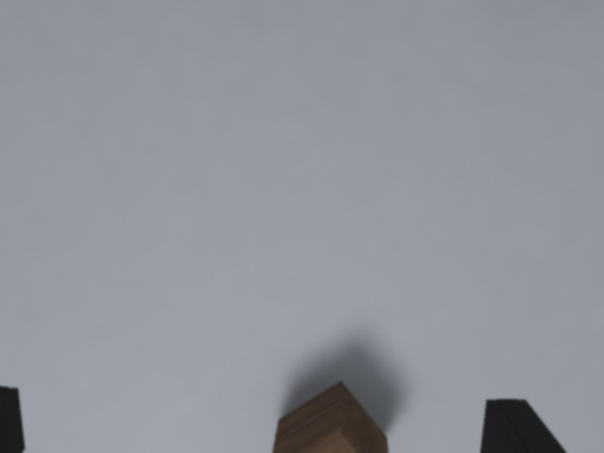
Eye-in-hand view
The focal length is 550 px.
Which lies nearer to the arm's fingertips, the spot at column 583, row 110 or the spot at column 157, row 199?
The spot at column 157, row 199.
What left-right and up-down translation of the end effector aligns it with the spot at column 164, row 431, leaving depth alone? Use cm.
6.9 cm to the left / 11.8 cm down.
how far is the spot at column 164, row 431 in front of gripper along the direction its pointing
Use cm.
About 16.8 cm.
